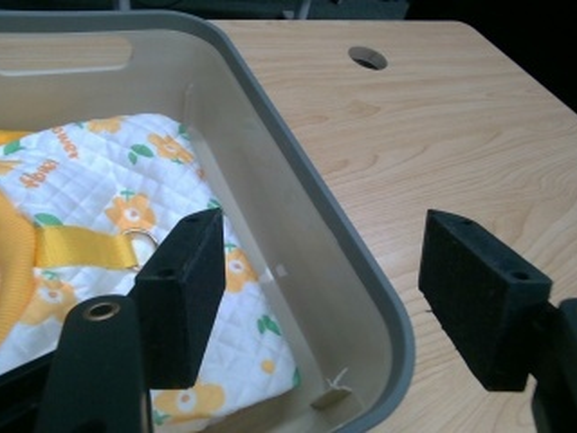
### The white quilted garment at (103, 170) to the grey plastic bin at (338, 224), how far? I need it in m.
They're about 0.142 m apart.

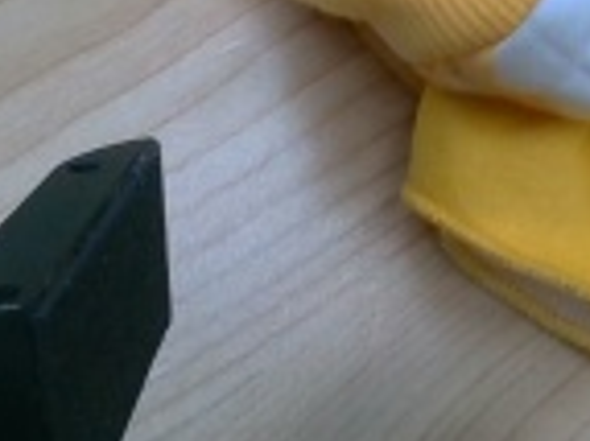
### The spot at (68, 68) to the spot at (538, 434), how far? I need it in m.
They're about 0.101 m apart.

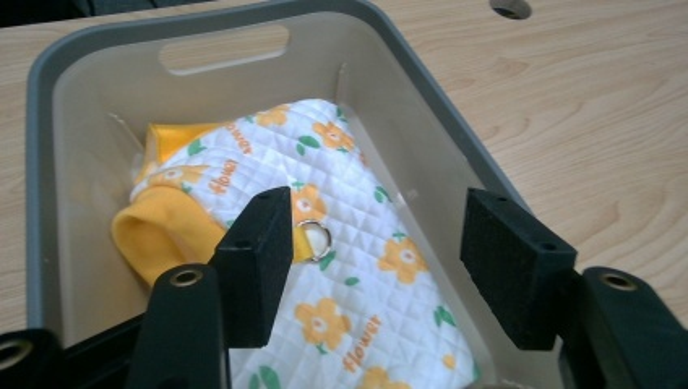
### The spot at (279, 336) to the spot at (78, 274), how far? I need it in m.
They're about 0.088 m apart.

